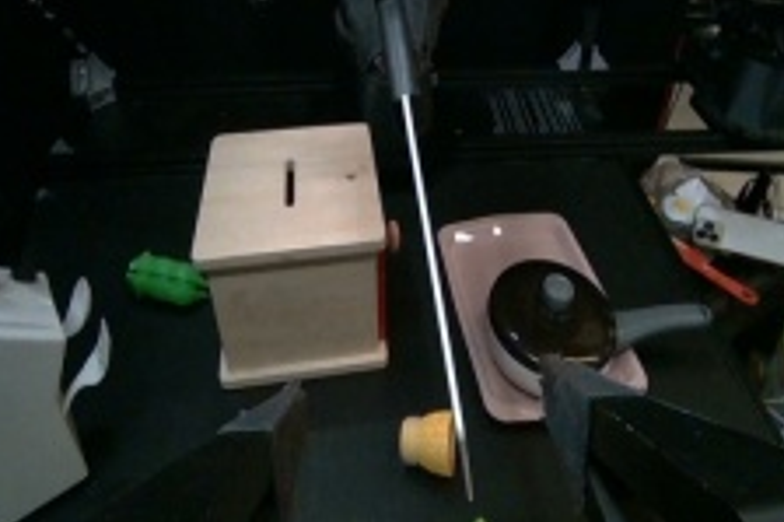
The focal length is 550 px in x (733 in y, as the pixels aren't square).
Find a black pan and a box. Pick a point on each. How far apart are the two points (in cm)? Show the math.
Black pan: at (537, 310), depth ≈ 45.0 cm
Box: at (288, 232), depth ≈ 40.8 cm
Offset across the image ≈ 19.8 cm
Depth offset = 45.0 - 40.8 = 4.2 cm
Distance = sqrt(offset across the image^2 + depth offset^2) = sqrt(19.8^2 + 4.2^2) = 20.2 cm
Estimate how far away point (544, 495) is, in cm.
40.1
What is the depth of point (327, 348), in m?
0.456
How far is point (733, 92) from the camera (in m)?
0.679
